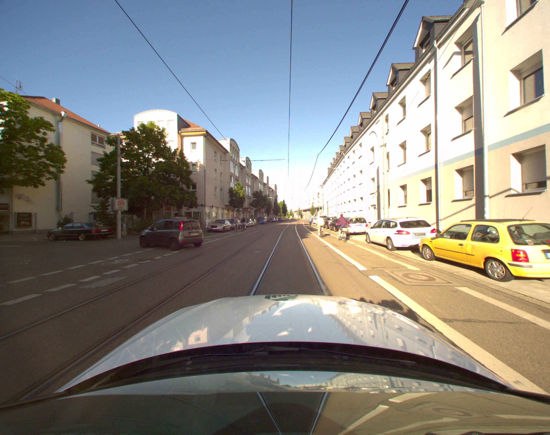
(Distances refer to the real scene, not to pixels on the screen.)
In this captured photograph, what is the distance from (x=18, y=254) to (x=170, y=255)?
7.78 meters

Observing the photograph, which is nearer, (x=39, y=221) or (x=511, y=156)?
(x=511, y=156)

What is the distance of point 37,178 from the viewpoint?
66.6 feet

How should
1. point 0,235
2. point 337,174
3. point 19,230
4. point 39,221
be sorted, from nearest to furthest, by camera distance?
point 0,235 < point 19,230 < point 39,221 < point 337,174

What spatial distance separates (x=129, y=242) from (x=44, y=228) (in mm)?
20069

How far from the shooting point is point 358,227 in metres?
16.3

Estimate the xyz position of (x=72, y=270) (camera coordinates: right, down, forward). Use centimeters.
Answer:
(-629, 163, 628)

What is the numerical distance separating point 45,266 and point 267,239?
1000 centimetres

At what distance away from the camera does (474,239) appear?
5.49m

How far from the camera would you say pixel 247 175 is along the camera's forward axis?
49274mm

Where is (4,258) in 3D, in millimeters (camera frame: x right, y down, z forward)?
(-11509, 1738, 8630)

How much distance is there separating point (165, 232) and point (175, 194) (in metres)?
11.1

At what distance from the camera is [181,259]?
7806 millimetres

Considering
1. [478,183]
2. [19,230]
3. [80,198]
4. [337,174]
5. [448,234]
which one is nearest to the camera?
[448,234]

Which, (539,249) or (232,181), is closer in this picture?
(539,249)

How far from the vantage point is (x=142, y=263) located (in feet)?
23.1

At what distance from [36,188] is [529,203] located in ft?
130

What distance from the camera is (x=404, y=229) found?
871 cm

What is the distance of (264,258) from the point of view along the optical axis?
766 centimetres

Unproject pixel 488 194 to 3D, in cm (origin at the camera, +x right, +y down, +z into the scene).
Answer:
(851, -86, 837)

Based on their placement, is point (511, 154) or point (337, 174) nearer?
point (511, 154)

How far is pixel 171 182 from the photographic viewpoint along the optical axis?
2049 centimetres

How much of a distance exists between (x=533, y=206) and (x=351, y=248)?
6.28 metres
